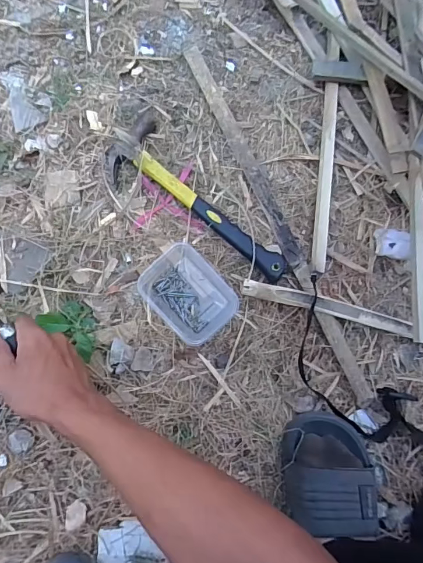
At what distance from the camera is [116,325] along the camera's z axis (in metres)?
0.496

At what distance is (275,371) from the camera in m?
0.523

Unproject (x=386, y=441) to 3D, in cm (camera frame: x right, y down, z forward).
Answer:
(22.8, 20.9, 53.0)

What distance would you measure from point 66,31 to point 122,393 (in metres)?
0.482

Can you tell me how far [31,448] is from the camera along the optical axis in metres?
0.483

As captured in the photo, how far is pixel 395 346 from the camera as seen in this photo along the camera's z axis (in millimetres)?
541

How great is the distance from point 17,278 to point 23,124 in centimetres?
20.2

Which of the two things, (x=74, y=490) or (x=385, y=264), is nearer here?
(x=74, y=490)

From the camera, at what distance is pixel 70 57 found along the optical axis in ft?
1.782

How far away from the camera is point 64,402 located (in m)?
0.366

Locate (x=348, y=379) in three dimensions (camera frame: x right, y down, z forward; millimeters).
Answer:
(175, 125, 517)

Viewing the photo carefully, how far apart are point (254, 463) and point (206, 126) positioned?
43.9cm

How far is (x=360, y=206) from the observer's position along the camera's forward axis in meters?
0.549

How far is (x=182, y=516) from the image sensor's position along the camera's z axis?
0.964 feet

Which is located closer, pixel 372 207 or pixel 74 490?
pixel 74 490

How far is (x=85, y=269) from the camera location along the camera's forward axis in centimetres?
50.3

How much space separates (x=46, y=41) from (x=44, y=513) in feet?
1.966

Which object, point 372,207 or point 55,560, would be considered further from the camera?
point 372,207

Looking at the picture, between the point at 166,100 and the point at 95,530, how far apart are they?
539mm

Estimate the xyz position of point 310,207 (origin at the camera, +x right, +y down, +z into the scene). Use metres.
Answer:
(0.130, -0.098, 0.534)

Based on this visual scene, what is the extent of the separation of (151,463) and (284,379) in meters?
0.247
